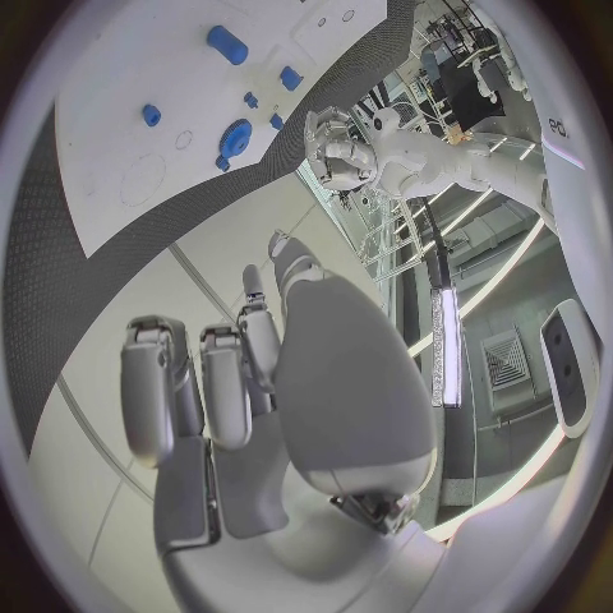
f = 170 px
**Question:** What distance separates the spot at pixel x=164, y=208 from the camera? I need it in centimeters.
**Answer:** 21 centimeters

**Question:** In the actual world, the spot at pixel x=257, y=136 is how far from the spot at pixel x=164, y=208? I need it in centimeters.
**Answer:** 21 centimeters

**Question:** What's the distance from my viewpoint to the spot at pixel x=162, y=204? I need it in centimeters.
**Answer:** 20 centimeters

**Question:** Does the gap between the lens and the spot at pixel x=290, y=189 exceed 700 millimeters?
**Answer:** Yes

